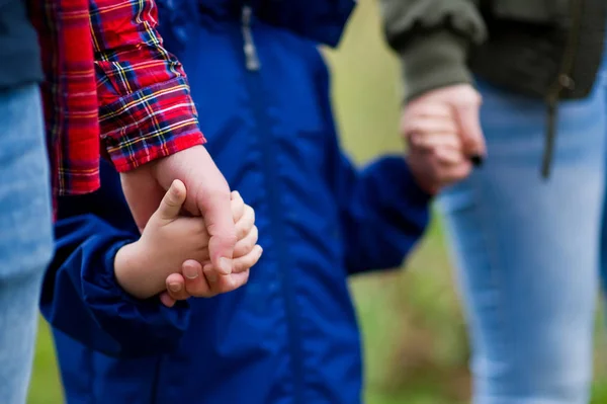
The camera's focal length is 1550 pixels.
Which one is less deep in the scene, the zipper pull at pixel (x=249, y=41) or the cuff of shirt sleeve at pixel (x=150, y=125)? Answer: The cuff of shirt sleeve.
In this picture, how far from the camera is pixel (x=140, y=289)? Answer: Roughly 1.31m.
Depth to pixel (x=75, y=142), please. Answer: Roughly 1.22m.
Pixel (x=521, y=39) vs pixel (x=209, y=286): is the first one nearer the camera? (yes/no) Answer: No.
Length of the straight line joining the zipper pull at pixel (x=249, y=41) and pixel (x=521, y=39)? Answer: Roughly 0.38m.
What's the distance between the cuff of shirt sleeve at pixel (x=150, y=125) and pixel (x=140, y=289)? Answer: Roughly 0.16m.
